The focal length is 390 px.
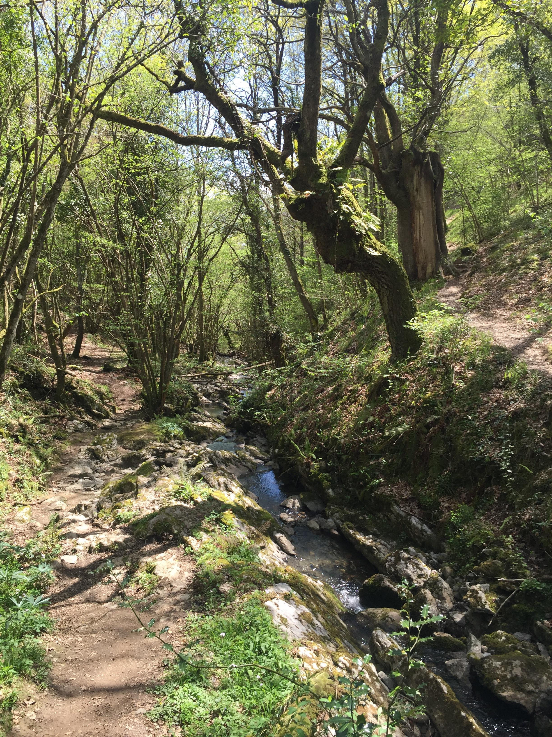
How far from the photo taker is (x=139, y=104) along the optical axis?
26.7 feet

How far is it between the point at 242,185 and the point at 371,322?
4.58 metres

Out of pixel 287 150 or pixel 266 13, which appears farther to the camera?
pixel 266 13

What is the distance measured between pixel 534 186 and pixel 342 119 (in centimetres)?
685

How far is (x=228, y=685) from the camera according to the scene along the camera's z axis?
2547 mm

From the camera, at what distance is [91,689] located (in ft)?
8.31

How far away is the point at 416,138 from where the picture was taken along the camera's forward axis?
8523mm

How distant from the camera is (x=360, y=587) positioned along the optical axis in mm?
5070

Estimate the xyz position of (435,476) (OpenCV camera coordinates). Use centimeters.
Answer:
(232, 158, 564)

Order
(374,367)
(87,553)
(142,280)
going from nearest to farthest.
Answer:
(87,553)
(374,367)
(142,280)

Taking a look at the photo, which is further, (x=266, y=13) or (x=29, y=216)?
(x=266, y=13)

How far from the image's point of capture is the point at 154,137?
8.76 m

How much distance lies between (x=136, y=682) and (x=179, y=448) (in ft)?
17.7

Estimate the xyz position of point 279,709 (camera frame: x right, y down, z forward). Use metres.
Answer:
(0.02, 2.11, 2.39)

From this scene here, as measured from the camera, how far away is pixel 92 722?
229 centimetres

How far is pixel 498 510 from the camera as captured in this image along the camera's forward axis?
4.80m

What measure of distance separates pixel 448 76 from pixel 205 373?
9.38 meters

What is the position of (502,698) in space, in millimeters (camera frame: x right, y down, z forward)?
(1920, 2799, 3283)

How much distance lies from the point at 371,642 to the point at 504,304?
6.86m

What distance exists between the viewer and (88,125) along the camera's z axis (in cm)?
806

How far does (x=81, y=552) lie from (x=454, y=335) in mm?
6401

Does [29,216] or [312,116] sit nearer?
[29,216]

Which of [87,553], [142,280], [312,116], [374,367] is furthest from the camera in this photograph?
[142,280]
